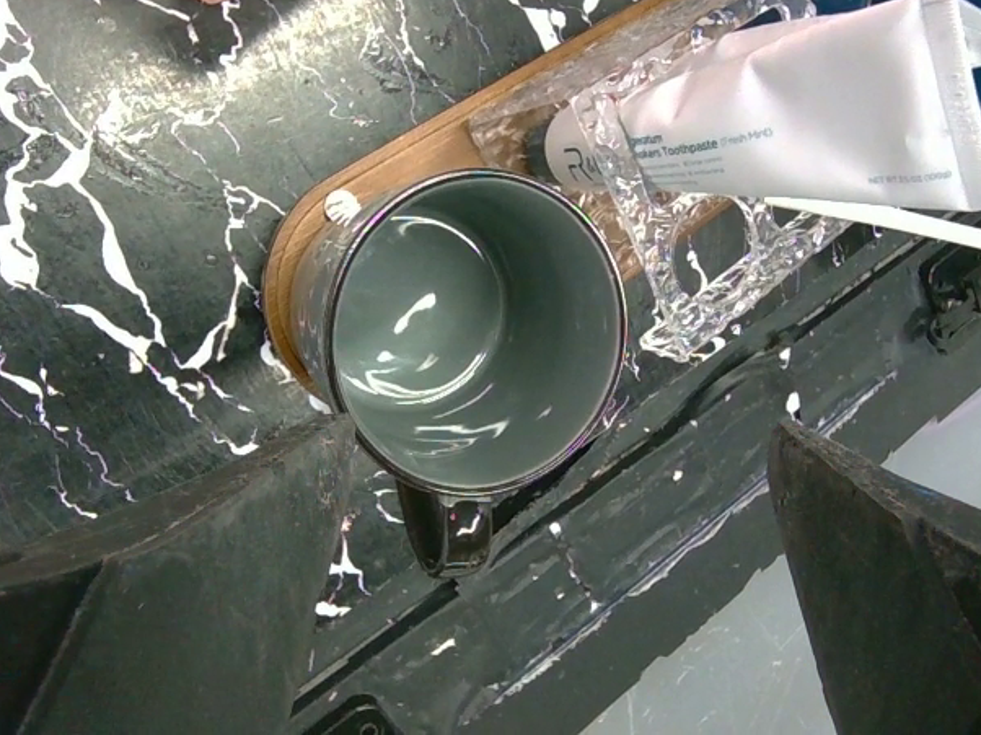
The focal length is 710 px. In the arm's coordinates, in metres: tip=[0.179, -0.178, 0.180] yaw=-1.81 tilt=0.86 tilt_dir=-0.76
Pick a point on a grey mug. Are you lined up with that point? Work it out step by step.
Grey mug: pixel (458, 310)
Where the gripper would land if it went straight down: (383, 348)
Gap right in the image ≈ 0.029 m
Gap up in the image ≈ 0.012 m
Image right, in the arm's axes = (cos(yaw), sin(yaw)) = (cos(-1.81), sin(-1.81)) = (-0.237, -0.972)
Image up, in the arm's axes = (-sin(yaw), cos(yaw)) = (0.972, -0.237)
Move = gap right * image right + gap up * image up = 0.029 * (-0.237, -0.972) + 0.012 * (0.972, -0.237) = (0.005, -0.031) m
Target = tip + move = (0.179, -0.178) + (0.005, -0.031) = (0.184, -0.209) m
Length of the move = sqrt(0.005^2 + (-0.031)^2) = 0.031 m
Lined up (within 0.02 m)? 0.031 >= 0.02, so no
